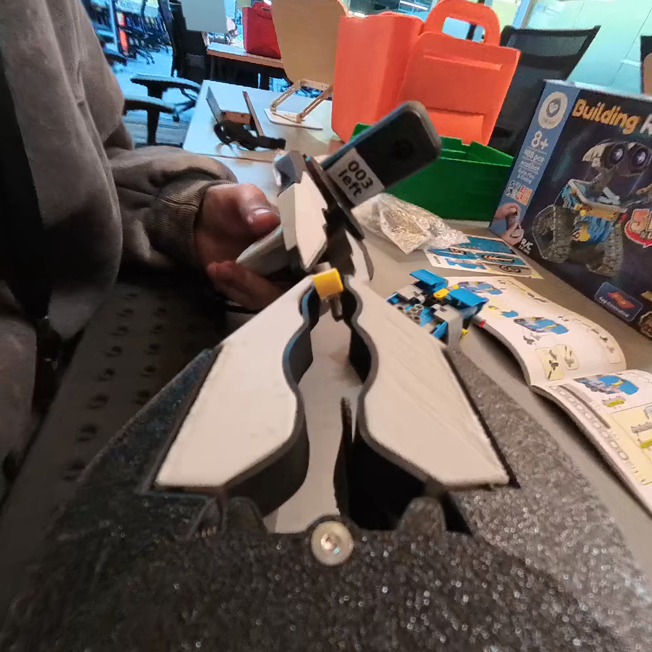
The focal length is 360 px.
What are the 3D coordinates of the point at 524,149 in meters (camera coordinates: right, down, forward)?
(0.306, -0.272, 0.527)

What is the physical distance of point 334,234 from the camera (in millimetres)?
233

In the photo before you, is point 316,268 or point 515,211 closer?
point 316,268

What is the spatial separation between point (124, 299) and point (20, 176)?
0.145 m

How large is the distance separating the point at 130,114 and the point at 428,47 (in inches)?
124.02

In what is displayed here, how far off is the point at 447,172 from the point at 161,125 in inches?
106.75

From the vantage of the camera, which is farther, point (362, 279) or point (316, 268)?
point (362, 279)

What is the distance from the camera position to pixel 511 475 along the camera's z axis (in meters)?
0.064

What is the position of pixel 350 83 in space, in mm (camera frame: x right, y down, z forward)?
(64, -593, 843)

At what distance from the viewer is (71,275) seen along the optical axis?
0.740 ft

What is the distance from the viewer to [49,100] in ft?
0.554

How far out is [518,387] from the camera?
0.308 metres

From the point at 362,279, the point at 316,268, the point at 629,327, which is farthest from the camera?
the point at 629,327

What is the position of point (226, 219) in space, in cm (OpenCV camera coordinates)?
(-7.4, -8.1, 26.8)

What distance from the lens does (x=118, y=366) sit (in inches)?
9.23

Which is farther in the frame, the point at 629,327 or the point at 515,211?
the point at 515,211

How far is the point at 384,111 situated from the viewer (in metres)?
0.718

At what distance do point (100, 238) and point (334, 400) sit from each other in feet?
0.617

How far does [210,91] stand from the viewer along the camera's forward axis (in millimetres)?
1050

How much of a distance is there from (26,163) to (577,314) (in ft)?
1.710

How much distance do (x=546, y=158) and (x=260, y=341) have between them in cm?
57.6

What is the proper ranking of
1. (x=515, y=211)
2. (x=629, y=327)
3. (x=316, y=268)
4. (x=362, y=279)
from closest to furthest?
(x=316, y=268) → (x=362, y=279) → (x=629, y=327) → (x=515, y=211)

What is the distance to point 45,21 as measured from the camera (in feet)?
0.522
